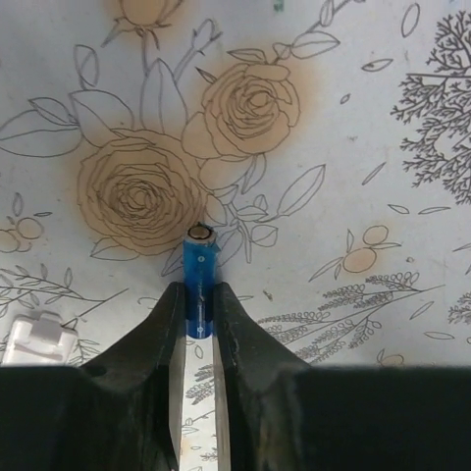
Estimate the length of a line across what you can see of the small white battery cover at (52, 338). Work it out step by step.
Real size ≈ 2.5 cm
Opposite edges: (8, 338), (77, 338)
Size in the image = 77 - 8 = 69 px
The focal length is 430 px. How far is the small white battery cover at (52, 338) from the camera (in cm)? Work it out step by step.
Depth = focal length · real size / size in the image = 430 · 2.5 / 69 = 15.6 cm
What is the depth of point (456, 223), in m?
0.14
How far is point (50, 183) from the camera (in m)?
0.13
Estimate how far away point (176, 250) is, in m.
0.14
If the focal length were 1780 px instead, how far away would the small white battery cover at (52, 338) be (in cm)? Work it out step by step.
Depth = focal length · real size / size in the image = 1780 · 2.5 / 69 = 64.5 cm
